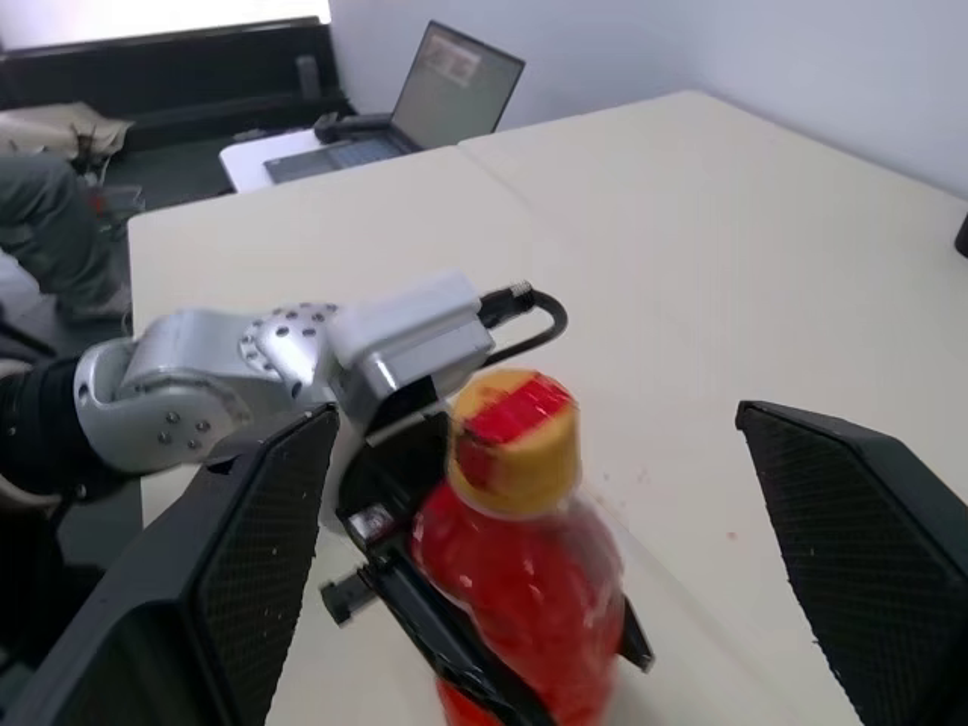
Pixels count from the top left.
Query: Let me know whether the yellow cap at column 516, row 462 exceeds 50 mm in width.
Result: no
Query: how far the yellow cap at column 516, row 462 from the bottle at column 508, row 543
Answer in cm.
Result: 2.8 cm
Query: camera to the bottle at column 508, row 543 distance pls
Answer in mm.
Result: 139 mm
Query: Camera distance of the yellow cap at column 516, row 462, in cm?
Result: 12.2 cm
